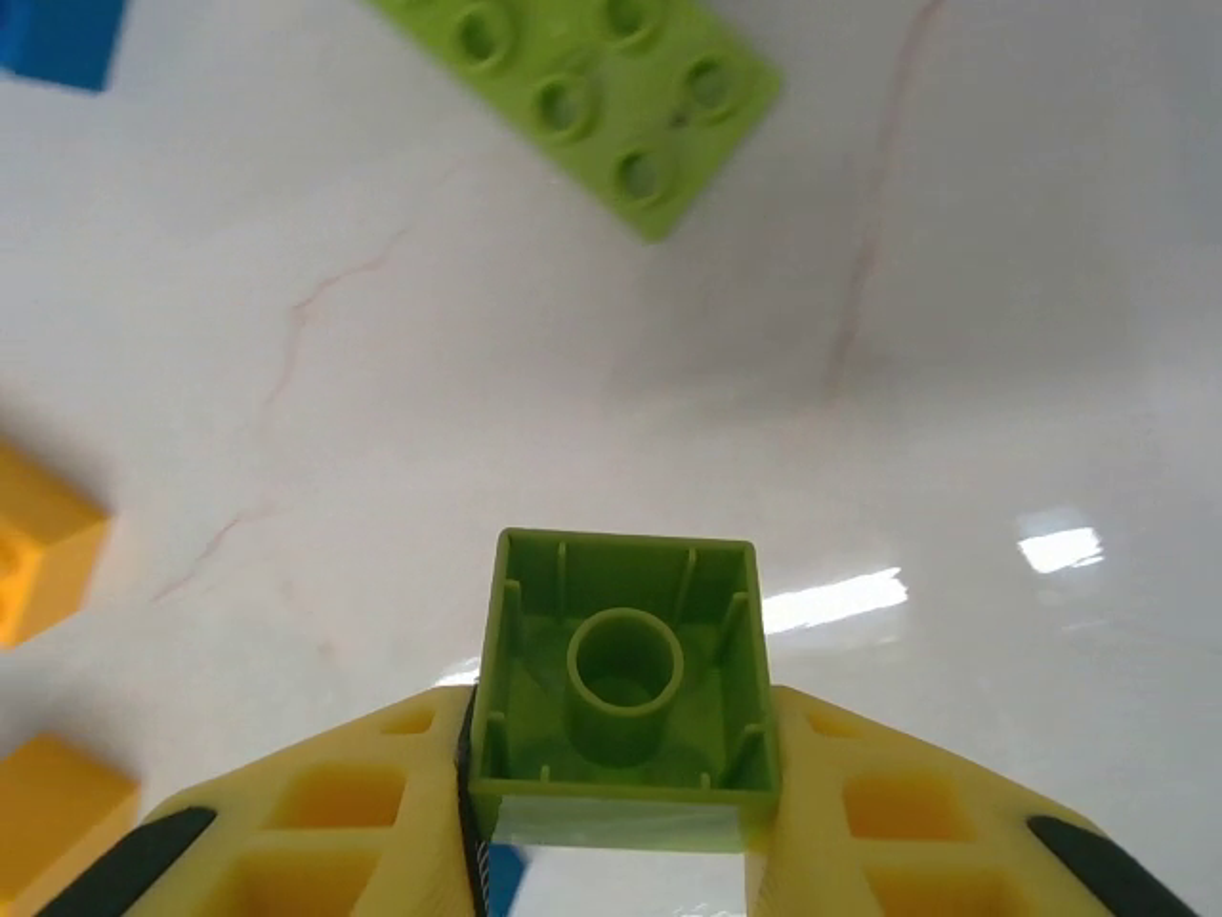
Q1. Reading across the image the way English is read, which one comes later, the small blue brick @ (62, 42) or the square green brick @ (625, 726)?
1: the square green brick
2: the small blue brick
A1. 1: the square green brick

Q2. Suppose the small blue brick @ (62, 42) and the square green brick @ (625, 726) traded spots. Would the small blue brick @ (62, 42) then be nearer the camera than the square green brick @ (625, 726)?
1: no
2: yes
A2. 2: yes

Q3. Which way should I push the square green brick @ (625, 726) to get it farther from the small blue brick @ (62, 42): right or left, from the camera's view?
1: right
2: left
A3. 1: right

